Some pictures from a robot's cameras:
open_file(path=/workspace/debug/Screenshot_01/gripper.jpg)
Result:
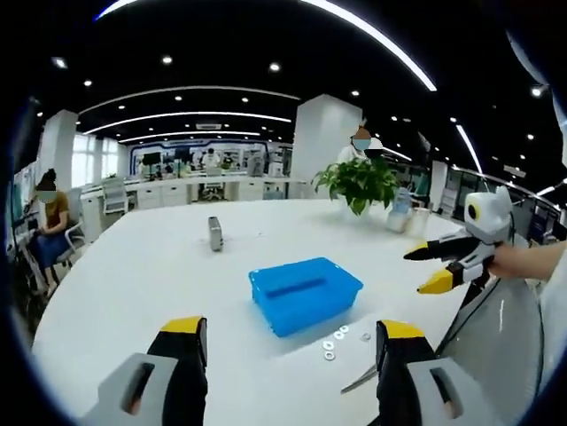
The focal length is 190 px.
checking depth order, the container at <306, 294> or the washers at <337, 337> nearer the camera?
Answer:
the washers
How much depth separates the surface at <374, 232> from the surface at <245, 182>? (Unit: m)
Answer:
about 1.891 m
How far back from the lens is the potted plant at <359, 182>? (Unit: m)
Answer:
about 0.686 m
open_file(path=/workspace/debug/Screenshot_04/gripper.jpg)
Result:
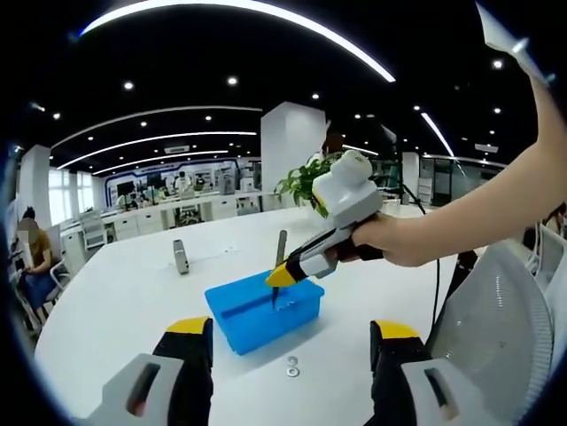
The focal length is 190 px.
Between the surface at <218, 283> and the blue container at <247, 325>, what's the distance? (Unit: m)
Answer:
about 0.232 m
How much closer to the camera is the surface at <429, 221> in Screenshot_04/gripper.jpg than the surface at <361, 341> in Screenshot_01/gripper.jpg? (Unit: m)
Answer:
0.085 m
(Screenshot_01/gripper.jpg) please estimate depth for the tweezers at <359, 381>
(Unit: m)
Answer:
about 0.170 m
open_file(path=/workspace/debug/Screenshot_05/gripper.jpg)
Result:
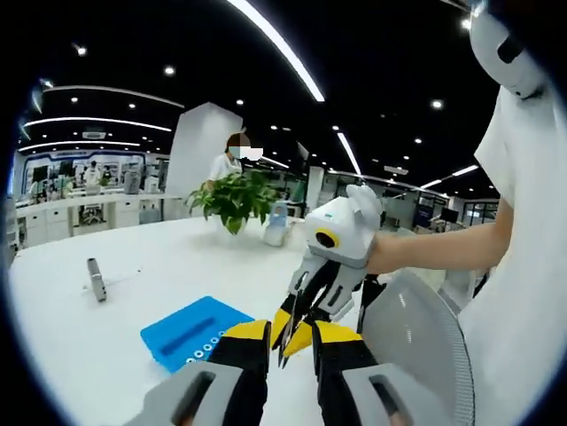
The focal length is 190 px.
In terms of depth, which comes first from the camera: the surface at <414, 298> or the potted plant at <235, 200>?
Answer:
the surface at <414, 298>
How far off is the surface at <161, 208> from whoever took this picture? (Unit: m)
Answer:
about 3.114 m
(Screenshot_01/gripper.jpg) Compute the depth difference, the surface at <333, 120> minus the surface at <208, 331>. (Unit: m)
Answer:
about 2.536 m
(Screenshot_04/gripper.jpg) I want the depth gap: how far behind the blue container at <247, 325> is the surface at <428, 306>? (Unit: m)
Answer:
about 0.068 m
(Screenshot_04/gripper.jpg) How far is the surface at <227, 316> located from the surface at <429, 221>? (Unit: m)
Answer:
about 0.325 m
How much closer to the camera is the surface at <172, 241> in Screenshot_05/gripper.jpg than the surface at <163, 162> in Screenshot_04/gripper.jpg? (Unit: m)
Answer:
3.484 m
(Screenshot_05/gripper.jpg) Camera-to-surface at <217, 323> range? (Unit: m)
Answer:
about 0.314 m
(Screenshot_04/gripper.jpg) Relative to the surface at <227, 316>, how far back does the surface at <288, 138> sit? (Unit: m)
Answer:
about 2.580 m
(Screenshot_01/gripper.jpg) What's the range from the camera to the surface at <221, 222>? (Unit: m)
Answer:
about 0.714 m
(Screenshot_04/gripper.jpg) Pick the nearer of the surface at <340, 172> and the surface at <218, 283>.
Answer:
the surface at <340, 172>
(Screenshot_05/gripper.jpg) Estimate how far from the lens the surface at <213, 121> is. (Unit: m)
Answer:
about 2.525 m
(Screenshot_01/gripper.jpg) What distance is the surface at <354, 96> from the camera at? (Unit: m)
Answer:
about 2.684 m
